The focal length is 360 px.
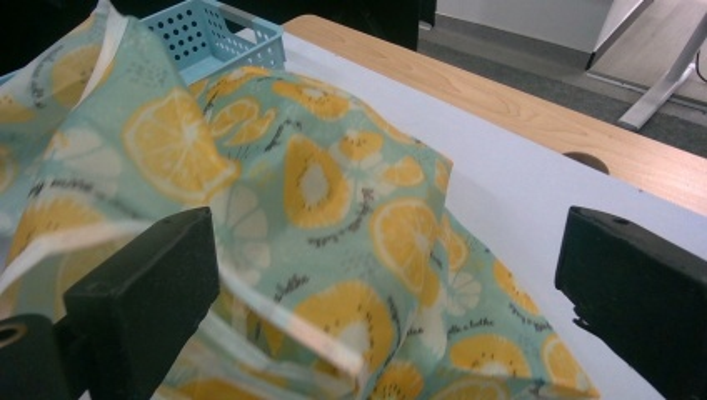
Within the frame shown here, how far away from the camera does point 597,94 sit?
1.40 meters

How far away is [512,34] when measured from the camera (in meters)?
1.61

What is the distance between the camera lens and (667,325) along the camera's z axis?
0.216ft

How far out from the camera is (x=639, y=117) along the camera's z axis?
123.3 centimetres

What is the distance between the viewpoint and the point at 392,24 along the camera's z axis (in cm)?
144.7

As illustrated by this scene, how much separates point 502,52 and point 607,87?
1.491ft

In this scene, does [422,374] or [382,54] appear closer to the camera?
[422,374]

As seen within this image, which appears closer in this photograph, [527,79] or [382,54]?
[382,54]

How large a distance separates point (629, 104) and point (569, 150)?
1283 millimetres

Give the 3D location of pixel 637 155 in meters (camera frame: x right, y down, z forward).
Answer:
(0.293, -0.045, 0.370)

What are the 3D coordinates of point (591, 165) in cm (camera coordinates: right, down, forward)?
(24.3, -3.5, 36.8)

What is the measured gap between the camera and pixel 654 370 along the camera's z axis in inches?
2.69

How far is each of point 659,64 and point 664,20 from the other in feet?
1.26

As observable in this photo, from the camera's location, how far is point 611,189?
0.33 meters

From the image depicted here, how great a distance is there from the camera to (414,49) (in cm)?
145.3

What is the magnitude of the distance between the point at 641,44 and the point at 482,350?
6.452ft

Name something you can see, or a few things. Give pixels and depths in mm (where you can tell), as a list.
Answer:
- cloth (319,190)
- perforated blue basket (217,34): 527 mm

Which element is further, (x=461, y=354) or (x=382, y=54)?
(x=382, y=54)
